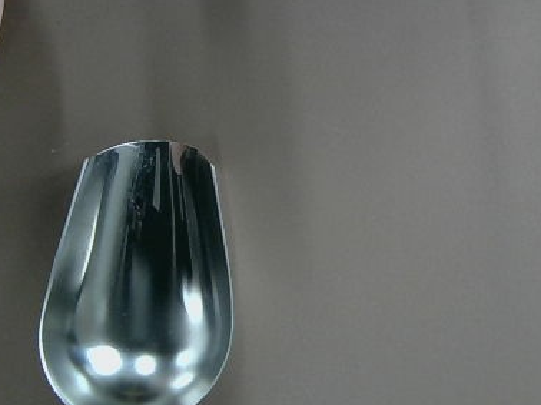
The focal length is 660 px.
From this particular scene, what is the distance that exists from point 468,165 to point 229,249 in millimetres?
149

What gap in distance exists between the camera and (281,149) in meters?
0.386

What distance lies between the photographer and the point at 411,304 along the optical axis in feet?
1.270

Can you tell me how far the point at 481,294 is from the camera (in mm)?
385

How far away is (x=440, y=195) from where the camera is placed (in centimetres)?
38.3

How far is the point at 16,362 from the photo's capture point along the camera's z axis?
0.400m

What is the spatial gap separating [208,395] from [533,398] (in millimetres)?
190

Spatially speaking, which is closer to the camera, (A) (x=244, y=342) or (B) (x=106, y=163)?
(B) (x=106, y=163)

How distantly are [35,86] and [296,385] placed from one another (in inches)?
9.03

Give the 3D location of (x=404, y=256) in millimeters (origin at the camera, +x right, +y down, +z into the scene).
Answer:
(78, 32, 386)

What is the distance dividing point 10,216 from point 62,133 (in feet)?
0.183

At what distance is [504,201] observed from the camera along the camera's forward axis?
381 millimetres

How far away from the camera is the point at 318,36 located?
38.1 cm

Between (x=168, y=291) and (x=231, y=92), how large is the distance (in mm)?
117

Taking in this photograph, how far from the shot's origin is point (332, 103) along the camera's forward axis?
383 millimetres

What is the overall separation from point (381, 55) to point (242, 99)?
8.5 centimetres

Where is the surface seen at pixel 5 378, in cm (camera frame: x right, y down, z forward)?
(-15.1, 10.0, 40.0)

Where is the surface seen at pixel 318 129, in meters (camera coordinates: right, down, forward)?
(0.028, -0.043, 0.384)

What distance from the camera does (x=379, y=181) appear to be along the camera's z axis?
384 millimetres
